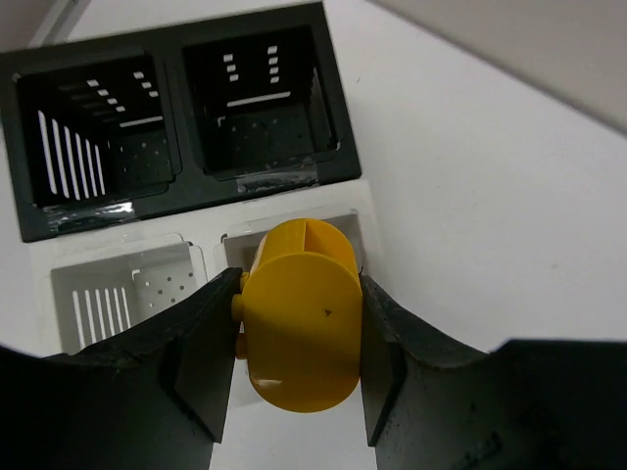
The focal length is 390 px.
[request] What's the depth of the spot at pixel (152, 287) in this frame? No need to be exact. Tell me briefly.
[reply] The spot at pixel (152, 287) lies at roughly 30 centimetres from the camera.
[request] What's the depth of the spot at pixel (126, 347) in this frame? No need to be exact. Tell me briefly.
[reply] The spot at pixel (126, 347) lies at roughly 8 centimetres from the camera.
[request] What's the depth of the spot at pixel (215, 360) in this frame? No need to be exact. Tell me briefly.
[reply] The spot at pixel (215, 360) lies at roughly 11 centimetres from the camera.
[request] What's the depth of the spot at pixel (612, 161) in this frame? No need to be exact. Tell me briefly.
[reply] The spot at pixel (612, 161) lies at roughly 36 centimetres from the camera.
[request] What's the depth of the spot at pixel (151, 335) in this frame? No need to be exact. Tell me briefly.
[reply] The spot at pixel (151, 335) lies at roughly 8 centimetres from the camera.
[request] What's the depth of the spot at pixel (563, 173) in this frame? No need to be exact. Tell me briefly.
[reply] The spot at pixel (563, 173) lies at roughly 36 centimetres from the camera.
